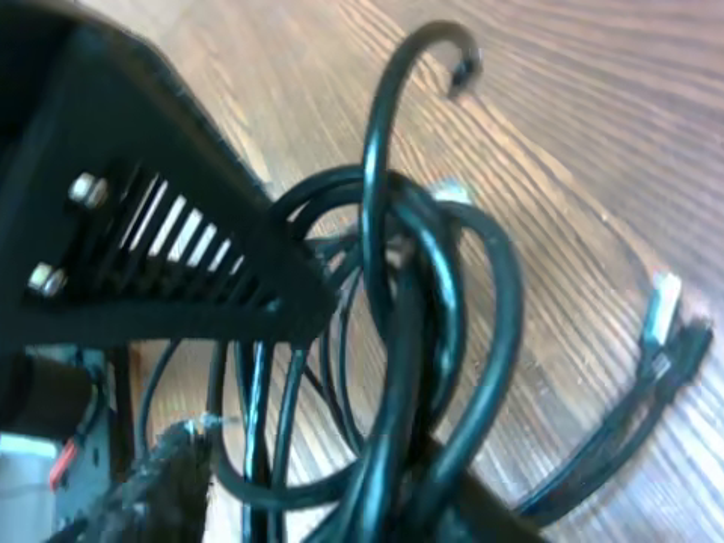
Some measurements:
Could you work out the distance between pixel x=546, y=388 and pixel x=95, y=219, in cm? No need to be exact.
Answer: Approx. 21cm.
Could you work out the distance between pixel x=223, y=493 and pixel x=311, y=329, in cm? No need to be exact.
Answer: Approx. 25cm.
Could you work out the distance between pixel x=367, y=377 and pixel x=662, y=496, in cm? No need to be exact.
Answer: Approx. 15cm.
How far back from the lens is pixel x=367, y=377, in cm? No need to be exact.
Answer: Approx. 29cm.
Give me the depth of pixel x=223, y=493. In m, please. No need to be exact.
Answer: Approx. 0.31m.
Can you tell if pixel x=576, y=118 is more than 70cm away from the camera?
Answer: No.
